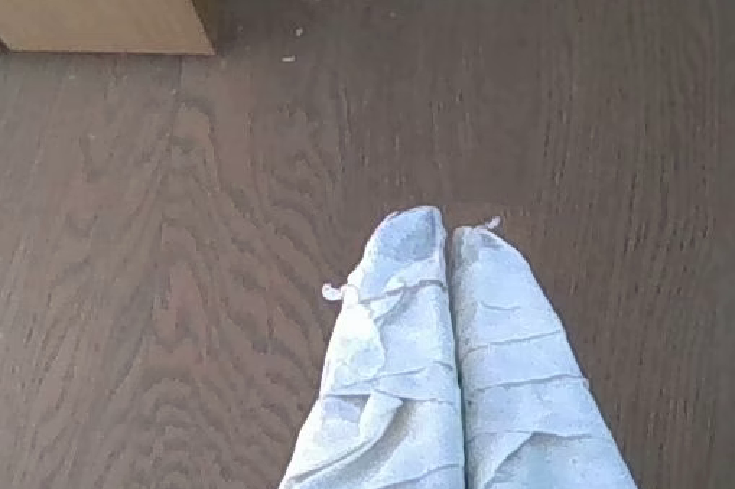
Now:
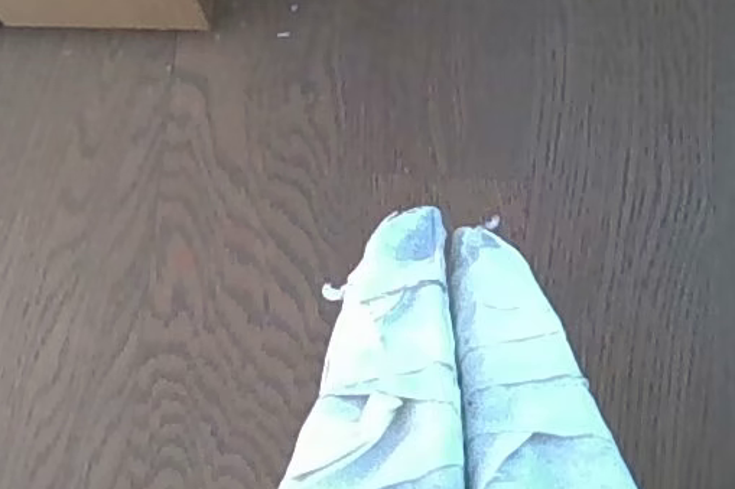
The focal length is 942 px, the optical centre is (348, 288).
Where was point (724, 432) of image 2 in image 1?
[730, 461]
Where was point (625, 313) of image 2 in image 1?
[631, 341]
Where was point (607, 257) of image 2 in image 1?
[612, 284]
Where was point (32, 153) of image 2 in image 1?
[37, 177]
